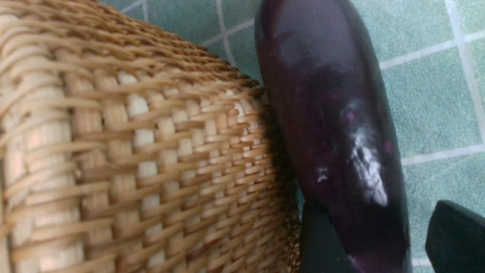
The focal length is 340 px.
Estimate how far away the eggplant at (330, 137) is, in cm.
11.0
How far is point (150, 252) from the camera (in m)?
0.080
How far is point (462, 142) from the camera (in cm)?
13.0
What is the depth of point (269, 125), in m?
0.134
